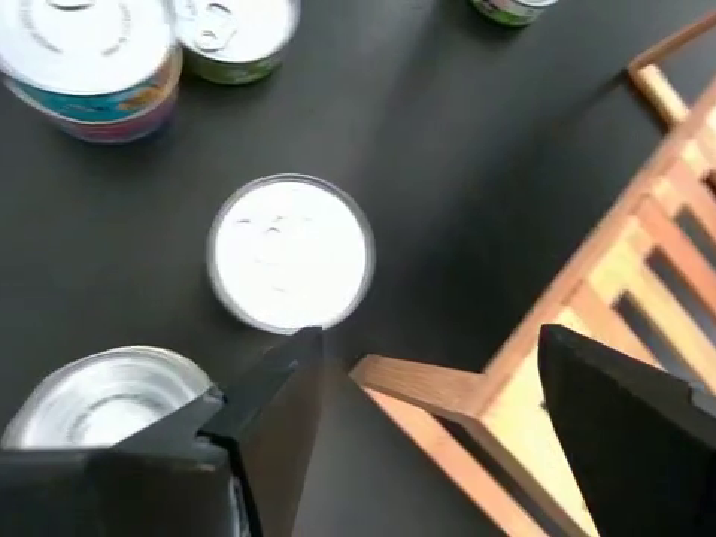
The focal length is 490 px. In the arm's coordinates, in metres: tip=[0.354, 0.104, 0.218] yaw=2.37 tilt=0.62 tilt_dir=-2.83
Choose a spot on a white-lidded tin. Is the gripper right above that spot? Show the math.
White-lidded tin: at (290, 248)
Where the gripper would land: (287, 353)
Offset right in the picture ≈ -0.010 m
Offset up in the picture ≈ 0.056 m
Picture right, in the arm's axes = (cos(yaw), sin(yaw)) = (cos(2.37), sin(2.37)) = (-0.717, 0.697)
Picture up, in the arm's axes = (-sin(yaw), cos(yaw)) = (-0.697, -0.717)
Move = offset right * picture right + offset up * picture up = -0.010 * (-0.717, 0.697) + 0.056 * (-0.697, -0.717) = (-0.032, -0.047) m
Goal = tip + move = (0.354, 0.104) + (-0.032, -0.047) = (0.322, 0.057) m
Length of the move = sqrt((-0.032)^2 + (-0.047)^2) = 0.057 m
Lined up (within 0.02 m)? 0.057 >= 0.02, so no
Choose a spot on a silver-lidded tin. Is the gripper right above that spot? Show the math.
Silver-lidded tin: at (108, 394)
Where the gripper would land: (287, 353)
Offset right in the picture ≈ -0.089 m
Offset up in the picture ≈ -0.019 m
Picture right, in the arm's axes = (cos(yaw), sin(yaw)) = (cos(2.37), sin(2.37)) = (-0.717, 0.697)
Picture up, in the arm's axes = (-sin(yaw), cos(yaw)) = (-0.697, -0.717)
Move = offset right * picture right + offset up * picture up = -0.089 * (-0.717, 0.697) + (-0.019) * (-0.697, -0.717) = (0.077, -0.048) m
Goal = tip + move = (0.354, 0.104) + (0.077, -0.048) = (0.431, 0.056) m
Length of the move = sqrt(0.077^2 + (-0.048)^2) = 0.091 m
Lined up (within 0.02 m)? 0.091 >= 0.02, so no
